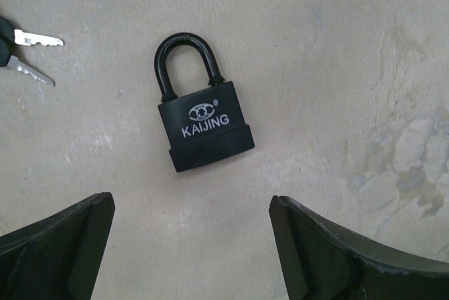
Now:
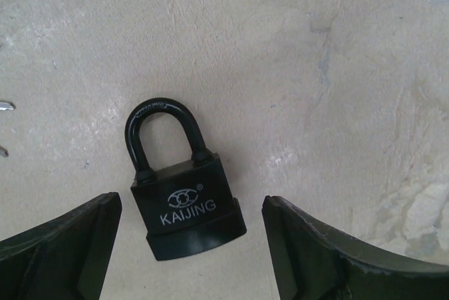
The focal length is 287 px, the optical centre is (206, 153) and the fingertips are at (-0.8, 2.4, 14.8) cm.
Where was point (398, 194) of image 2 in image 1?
[386, 128]
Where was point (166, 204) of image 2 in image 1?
[187, 117]
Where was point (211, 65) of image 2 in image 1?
[225, 10]
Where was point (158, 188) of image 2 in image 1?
[181, 104]
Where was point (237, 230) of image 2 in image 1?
[247, 142]
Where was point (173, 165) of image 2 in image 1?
[193, 94]
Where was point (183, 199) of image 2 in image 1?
[202, 113]
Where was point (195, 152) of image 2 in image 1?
[212, 77]
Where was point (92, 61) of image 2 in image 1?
[129, 5]
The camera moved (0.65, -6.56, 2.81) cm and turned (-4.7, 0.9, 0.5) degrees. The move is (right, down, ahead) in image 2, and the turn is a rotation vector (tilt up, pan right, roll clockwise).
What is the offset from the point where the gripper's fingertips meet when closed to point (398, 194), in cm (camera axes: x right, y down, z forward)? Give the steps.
Match in image 1: (386, 128)
Lens distortion: small
Corrected for the turn = (386, 128) rotated by (4.7, -0.9, -0.5) degrees = (381, 103)
Disparity in y = 103 - 194 = -91 px
Pixels from centre = 103 - 153 = -50 px
Depth = (focal length * move down - pixels from centre * move ahead) / disparity = (287 * (-6.56) - (-50) * 2.81) / (-91) = (-1882.72 - (-140.5)) / (-91) = -1742.22 / (-91) = 19.1 cm
Right of the camera = (x - centre x) * depth / focal length = (398 - 206) * 19.1 / 287 = 12.8 cm
Down from the camera = (y - centre y) * depth / focal length = (194 - 153) * 19.1 / 287 = 2.7 cm
From the fingertips = (right, down, depth) - fingertips = (12.8, 2.7, 19.1) - (-0.8, 2.4, 14.8) = (13.6, 0.3, 4.3) cm
Between the fingers? no
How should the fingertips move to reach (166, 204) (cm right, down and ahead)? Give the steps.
Match in image 1: (187, 117)
Lens distortion: small
Corrected for the turn = (187, 117) rotated by (4.7, -0.9, -0.5) degrees = (182, 93)
Disparity in y = 93 - 204 = -111 px
Pixels from centre = 93 - 153 = -60 px
Depth = (focal length * move down - pixels from centre * move ahead) / disparity = (287 * (-6.56) - (-60) * 2.81) / (-111) = (-1882.72 - (-168.6)) / (-111) = -1714.12 / (-111) = 15.4 cm
Right of the camera = (x - centre x) * depth / focal length = (166 - 206) * 15.4 / 287 = -2.1 cm
Down from the camera = (y - centre y) * depth / focal length = (204 - 153) * 15.4 / 287 = 2.7 cm
From the fingertips = (right, down, depth) - fingertips = (-2.1, 2.7, 15.4) - (-0.8, 2.4, 14.8) = (-1.3, 0.3, 0.6) cm
Between the fingers? yes
